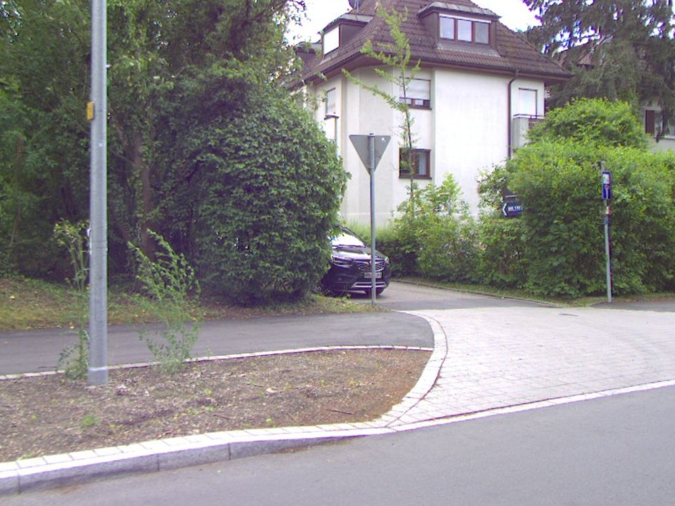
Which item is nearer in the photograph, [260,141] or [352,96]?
[260,141]

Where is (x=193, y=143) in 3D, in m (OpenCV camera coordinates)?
(-2.34, -1.72, 10.57)

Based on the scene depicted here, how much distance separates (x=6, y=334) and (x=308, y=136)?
18.9 feet

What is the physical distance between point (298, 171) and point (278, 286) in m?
2.62

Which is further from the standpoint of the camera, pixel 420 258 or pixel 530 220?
pixel 420 258

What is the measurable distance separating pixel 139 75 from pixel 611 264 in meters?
12.7

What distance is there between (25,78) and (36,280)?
4.86 m

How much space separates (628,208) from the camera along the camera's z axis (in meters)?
16.8

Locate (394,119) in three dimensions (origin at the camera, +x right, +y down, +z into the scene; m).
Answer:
(2.18, -5.07, 26.73)

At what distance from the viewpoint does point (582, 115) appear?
2271 centimetres

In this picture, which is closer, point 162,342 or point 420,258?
point 162,342

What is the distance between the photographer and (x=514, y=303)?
14.4 m

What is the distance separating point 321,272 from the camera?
14662mm

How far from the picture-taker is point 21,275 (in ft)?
32.9

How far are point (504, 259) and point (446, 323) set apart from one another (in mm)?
8201

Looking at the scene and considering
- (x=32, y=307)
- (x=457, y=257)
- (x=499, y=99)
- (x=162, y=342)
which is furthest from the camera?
(x=499, y=99)

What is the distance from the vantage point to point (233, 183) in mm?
10532

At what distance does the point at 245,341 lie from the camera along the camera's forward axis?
8.15 meters

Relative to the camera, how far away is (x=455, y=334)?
938 cm

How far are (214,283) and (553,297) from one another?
27.3ft

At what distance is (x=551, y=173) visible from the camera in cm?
1655

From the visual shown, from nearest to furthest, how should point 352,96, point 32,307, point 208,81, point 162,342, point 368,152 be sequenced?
point 162,342 < point 32,307 < point 208,81 < point 368,152 < point 352,96

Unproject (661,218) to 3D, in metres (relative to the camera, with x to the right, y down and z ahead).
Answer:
(7.93, -0.83, 17.78)
